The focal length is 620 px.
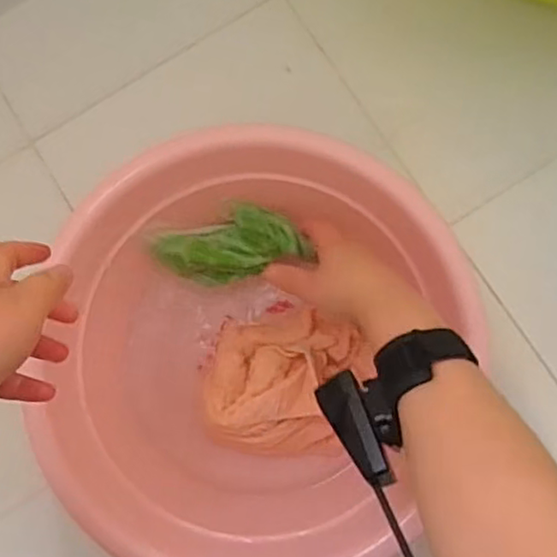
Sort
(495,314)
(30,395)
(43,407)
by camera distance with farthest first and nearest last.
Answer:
(495,314), (43,407), (30,395)

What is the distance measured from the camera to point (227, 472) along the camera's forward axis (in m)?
0.61

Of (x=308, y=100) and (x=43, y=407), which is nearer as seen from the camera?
(x=43, y=407)

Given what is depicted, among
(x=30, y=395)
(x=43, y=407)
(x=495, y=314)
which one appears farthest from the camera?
(x=495, y=314)

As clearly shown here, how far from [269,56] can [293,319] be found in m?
0.27

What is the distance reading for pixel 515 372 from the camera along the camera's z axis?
59.5cm

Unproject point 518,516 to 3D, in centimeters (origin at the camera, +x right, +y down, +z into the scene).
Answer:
(10.9, 10.8, 28.7)

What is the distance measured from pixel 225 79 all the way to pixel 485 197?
0.29m

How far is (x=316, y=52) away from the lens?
24.88 inches

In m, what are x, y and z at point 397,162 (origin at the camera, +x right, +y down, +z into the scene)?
(0.120, -0.118, 0.624)

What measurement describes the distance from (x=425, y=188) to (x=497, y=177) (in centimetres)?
7.3

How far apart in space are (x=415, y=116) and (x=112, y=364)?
384 mm

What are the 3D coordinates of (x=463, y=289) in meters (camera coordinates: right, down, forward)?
(0.143, 0.009, 0.482)

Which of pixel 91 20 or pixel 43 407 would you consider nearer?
pixel 43 407

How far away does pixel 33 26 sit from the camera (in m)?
0.63

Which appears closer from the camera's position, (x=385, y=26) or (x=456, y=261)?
(x=456, y=261)

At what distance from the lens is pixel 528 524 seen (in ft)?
0.93

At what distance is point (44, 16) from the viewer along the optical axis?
633mm

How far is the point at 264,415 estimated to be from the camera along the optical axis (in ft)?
1.74

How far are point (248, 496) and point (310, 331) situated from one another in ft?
0.58

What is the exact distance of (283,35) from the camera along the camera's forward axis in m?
0.64

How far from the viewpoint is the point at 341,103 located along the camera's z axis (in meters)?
0.63

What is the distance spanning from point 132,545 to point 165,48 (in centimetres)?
46.9
